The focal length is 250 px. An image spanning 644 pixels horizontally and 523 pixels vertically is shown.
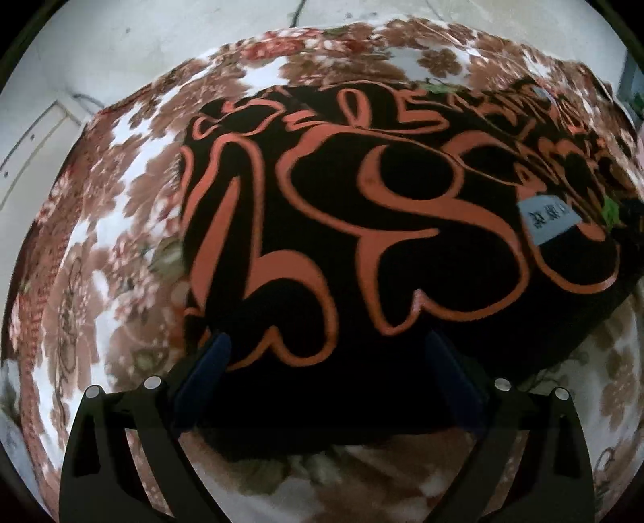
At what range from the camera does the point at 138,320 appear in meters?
0.16

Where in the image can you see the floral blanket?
(101,241)

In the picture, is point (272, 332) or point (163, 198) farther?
point (163, 198)

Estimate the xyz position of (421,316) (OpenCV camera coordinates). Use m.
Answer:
(0.043, 0.023, 0.103)

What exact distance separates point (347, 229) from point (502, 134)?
0.16 meters

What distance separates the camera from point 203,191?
0.460 feet

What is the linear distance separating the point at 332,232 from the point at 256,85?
0.38 m

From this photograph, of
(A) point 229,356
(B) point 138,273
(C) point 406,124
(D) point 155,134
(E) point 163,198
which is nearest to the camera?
(A) point 229,356

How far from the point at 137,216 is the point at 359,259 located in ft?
0.86

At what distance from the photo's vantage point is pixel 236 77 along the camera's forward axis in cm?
34.1

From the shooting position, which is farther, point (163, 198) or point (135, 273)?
point (163, 198)

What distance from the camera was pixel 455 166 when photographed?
12.2cm

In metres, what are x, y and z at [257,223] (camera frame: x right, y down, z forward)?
(-0.036, -0.021, 0.125)

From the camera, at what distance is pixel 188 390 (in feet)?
0.22

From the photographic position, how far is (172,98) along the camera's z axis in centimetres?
35.0

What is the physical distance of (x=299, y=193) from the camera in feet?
0.41

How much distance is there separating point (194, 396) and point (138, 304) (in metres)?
0.15

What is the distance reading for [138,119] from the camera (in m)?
0.34
